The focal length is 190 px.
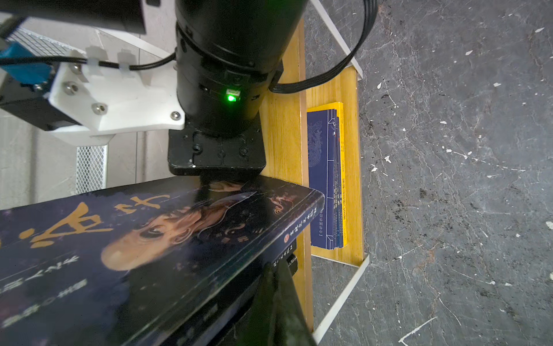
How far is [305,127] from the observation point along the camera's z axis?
16.6 centimetres

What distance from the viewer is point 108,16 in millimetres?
61

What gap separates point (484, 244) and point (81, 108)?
16.24 inches

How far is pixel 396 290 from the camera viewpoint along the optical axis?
294mm

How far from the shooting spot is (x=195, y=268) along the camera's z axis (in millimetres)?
83

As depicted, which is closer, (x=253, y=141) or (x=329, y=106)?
(x=253, y=141)

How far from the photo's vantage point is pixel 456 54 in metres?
0.257

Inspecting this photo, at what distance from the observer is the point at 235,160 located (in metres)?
0.138

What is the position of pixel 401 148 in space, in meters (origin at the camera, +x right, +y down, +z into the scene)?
(0.190, -0.022, 0.293)

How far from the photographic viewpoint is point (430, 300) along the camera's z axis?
10.62 inches

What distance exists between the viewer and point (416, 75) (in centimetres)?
28.4

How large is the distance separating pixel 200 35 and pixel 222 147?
6.8cm

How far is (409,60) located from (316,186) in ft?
0.740

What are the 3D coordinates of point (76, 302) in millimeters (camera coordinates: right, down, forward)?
(-69, 45, 67)

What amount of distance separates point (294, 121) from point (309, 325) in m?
0.155

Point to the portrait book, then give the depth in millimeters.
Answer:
(150, 233), 102 millimeters

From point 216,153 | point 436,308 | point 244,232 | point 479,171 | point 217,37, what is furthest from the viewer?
point 436,308
